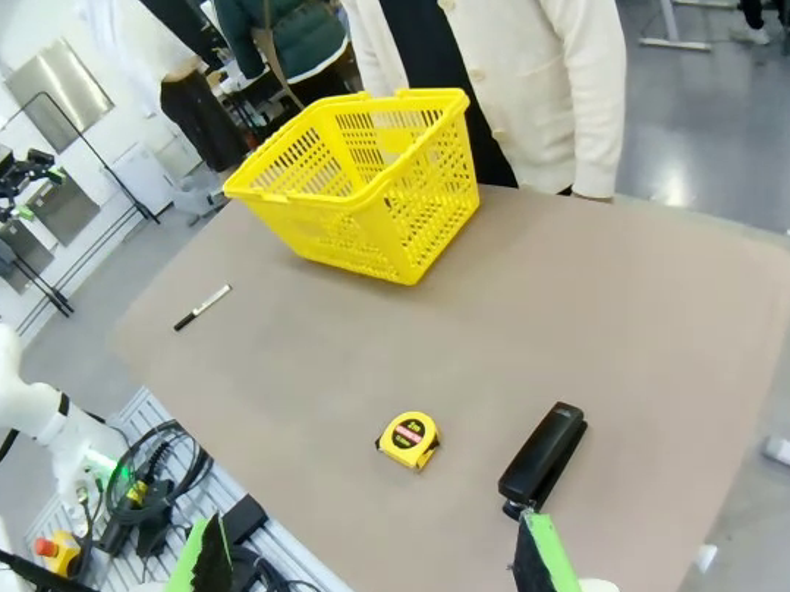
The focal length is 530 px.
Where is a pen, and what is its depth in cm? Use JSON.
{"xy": [197, 311], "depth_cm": 98.4}
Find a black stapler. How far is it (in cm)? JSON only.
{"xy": [526, 484], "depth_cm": 44.9}
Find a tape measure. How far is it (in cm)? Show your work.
Position in the image: (409, 440)
Endpoints: (395, 461), (426, 415)
Apparent span = √((426 − 395)² + (461 − 415)²) = 55 px
Real span ≈ 6.1 cm
Depth = focal length × real span ÷ apparent span = 530 × 6.1 ÷ 55 = 58.8 cm
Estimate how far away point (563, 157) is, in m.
0.78
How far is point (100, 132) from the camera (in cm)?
376.0
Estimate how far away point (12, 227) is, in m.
3.55
